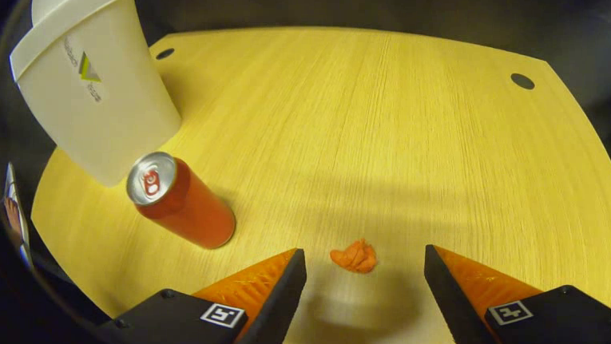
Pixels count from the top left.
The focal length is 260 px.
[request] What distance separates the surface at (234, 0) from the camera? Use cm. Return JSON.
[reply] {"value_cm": 46.7}
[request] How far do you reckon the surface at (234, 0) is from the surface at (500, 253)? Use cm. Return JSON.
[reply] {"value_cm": 72.1}
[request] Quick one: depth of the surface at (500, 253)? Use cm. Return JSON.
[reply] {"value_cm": 19.0}
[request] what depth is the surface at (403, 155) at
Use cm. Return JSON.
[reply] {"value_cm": 28.4}
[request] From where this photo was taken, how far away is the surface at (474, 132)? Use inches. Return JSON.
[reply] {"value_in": 11.3}
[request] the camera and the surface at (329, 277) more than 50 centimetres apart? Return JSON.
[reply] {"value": false}
